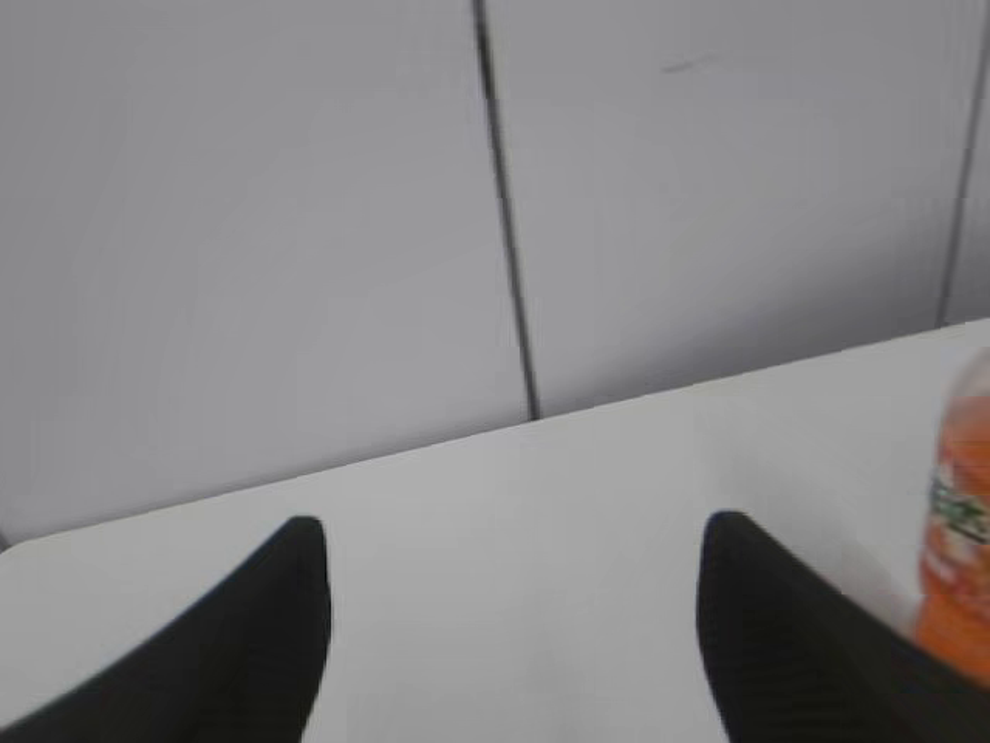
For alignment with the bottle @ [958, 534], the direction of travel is right.
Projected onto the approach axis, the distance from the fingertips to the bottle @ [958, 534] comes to ten centimetres.
